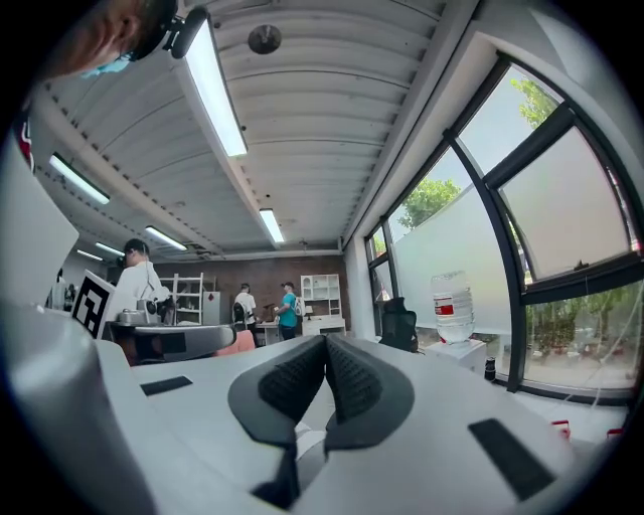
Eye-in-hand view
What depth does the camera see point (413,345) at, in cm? about 172.7cm
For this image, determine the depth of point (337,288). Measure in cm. about 442.4cm
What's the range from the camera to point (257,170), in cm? about 188.7cm
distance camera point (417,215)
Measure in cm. about 189.4cm
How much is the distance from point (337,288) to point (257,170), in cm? about 356.0cm
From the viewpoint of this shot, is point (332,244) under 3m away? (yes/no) no
